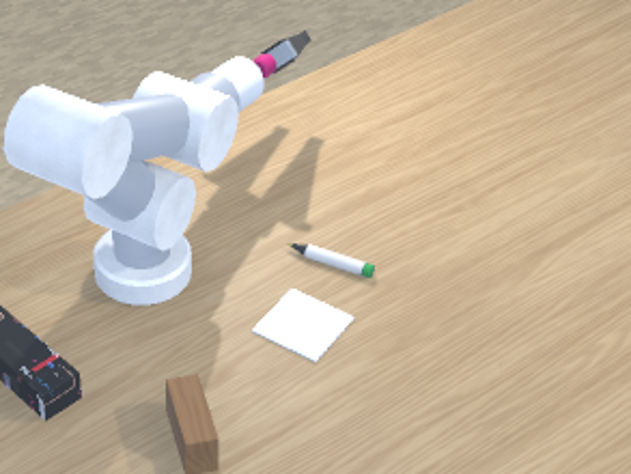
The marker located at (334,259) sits 1.46m from the camera.
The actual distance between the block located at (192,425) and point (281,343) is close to 0.18m.
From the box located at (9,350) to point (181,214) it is 0.23m.
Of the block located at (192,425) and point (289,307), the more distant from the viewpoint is point (289,307).
